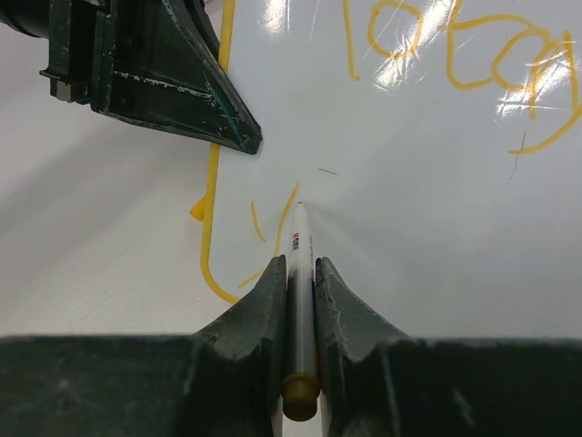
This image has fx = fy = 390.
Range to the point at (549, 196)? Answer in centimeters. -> 17.7 cm
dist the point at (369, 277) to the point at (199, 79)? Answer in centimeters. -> 14.1 cm
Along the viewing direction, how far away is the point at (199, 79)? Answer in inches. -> 7.9 in
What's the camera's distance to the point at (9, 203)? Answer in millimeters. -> 334 mm
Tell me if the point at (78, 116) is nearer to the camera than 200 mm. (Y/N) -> N
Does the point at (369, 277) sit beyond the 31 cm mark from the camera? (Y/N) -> N
